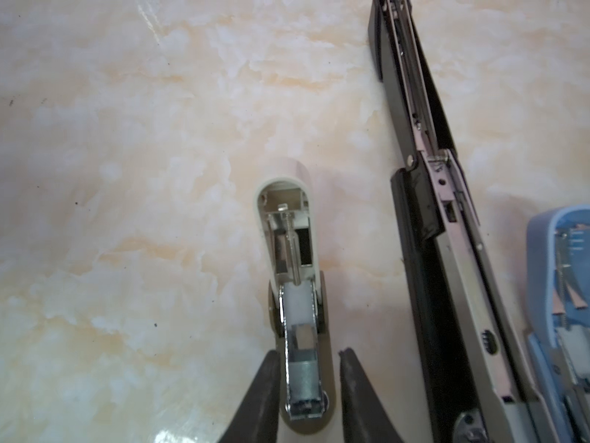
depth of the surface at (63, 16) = 245 mm
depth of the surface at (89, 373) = 135 mm
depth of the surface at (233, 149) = 176 mm
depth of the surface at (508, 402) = 88 mm
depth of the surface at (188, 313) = 141 mm
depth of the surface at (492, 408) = 89 mm
